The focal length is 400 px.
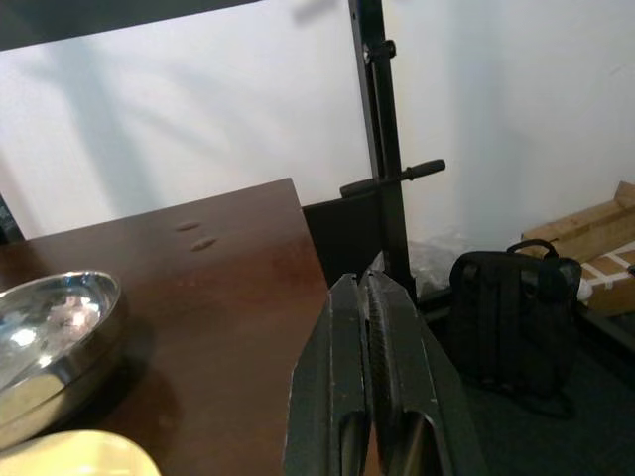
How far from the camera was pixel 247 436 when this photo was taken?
0.246 meters

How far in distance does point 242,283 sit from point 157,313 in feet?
0.287

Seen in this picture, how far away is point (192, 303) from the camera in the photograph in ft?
1.318

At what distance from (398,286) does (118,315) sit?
260 millimetres

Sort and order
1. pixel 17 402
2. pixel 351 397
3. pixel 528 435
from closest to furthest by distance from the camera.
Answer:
pixel 351 397 → pixel 17 402 → pixel 528 435

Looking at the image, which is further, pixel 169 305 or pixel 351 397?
pixel 169 305

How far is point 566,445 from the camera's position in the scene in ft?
2.699

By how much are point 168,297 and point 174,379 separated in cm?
13.3

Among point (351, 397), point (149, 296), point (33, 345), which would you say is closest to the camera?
point (351, 397)

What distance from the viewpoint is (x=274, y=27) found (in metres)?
0.912

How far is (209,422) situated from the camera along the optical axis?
26.1cm

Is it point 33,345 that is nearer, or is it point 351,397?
point 351,397

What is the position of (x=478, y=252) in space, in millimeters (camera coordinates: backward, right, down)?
(-959, 383, 47)

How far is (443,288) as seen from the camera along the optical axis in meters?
1.143

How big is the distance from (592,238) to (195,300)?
1.107 meters

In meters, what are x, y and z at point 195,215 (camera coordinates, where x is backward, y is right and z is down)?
(-0.642, -0.193, -0.027)

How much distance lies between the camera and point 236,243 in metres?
0.513

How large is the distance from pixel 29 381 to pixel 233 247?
0.282 metres

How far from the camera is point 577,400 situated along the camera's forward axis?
0.902 metres

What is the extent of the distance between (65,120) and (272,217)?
0.666 m

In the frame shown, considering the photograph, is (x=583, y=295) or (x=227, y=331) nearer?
(x=227, y=331)

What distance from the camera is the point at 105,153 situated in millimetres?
965

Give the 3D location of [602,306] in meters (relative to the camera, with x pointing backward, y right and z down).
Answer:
(-1.052, 0.745, 0.194)
